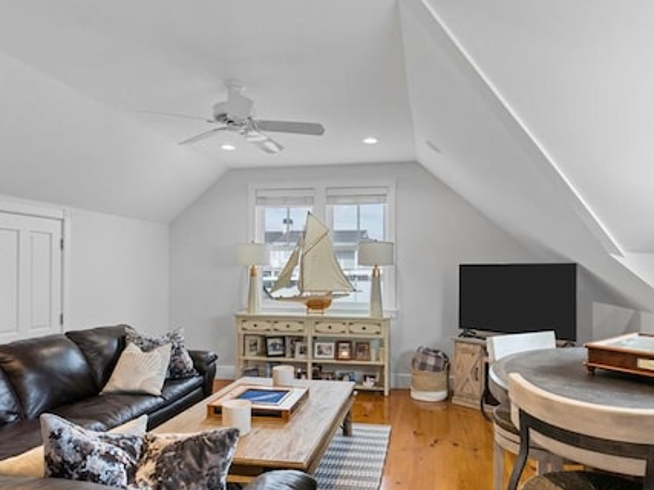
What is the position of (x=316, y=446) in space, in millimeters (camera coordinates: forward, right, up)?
(2127, -47, -947)

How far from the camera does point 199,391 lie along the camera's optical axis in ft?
12.1

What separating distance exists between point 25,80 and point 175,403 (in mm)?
2249

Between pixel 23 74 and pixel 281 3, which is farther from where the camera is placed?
pixel 23 74

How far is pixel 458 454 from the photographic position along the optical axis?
3.10 meters

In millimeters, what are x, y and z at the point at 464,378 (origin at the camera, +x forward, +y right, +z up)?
(4172, 1292, -1254)

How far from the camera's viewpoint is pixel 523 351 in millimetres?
1991

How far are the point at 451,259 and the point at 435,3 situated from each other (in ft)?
10.8

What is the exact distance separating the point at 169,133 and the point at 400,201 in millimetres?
2392

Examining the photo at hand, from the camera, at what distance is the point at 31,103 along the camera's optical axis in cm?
303

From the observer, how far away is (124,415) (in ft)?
9.28

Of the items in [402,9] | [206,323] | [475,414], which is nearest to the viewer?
[402,9]

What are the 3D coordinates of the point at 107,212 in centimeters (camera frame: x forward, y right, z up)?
(468, -213, 31)

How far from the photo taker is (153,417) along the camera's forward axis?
119 inches

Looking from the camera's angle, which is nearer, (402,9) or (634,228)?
(402,9)

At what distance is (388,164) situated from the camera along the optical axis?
505 cm

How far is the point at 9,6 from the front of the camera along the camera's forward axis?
2.20 metres

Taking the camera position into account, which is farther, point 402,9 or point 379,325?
point 379,325

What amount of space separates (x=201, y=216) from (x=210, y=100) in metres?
2.50

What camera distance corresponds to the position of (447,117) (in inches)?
111

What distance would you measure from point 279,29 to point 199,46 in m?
0.48

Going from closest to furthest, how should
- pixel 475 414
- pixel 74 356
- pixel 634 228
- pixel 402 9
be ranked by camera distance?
pixel 402 9 < pixel 634 228 < pixel 74 356 < pixel 475 414

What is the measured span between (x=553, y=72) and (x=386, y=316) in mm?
3302
